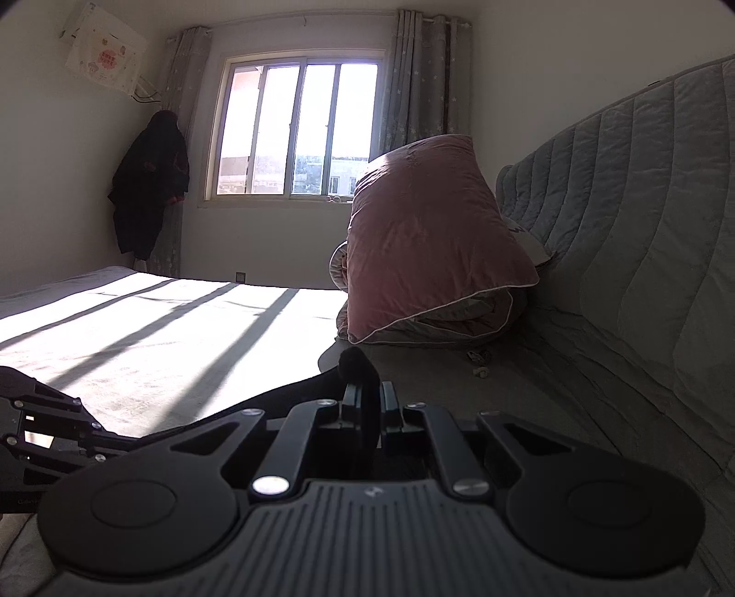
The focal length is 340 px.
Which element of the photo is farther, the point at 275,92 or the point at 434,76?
the point at 275,92

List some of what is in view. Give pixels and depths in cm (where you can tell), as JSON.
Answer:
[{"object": "hanging dark coat", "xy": [147, 184], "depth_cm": 204.5}, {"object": "window", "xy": [299, 129]}]

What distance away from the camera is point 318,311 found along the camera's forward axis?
1.153m

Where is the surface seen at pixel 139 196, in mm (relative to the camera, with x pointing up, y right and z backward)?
(808, -1730, -2035)

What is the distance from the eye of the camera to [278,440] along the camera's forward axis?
0.074 metres

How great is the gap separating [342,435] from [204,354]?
2.301 feet

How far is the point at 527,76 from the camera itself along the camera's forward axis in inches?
45.51

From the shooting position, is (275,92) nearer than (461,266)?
No

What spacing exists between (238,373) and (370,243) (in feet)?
1.264

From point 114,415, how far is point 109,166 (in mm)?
2567

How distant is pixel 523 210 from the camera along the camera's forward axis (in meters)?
1.081

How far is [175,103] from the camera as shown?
2.203m

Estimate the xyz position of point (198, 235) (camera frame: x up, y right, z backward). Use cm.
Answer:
(57.5, -143.1, -253.3)

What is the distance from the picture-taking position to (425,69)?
2096mm

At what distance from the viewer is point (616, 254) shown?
491 mm

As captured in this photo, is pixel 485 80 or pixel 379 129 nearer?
pixel 485 80

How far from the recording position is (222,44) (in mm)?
2177

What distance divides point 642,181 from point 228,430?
0.699m
